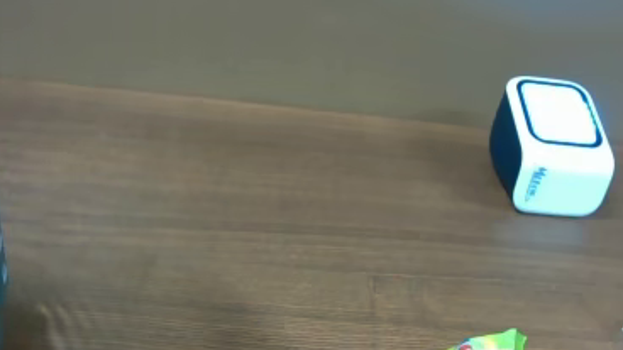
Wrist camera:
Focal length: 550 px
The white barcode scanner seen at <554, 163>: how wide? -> The span of the white barcode scanner seen at <554, 163> from edge to edge is 11.1 cm.
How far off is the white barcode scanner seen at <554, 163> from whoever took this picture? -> The depth of the white barcode scanner seen at <554, 163> is 48.4 cm.
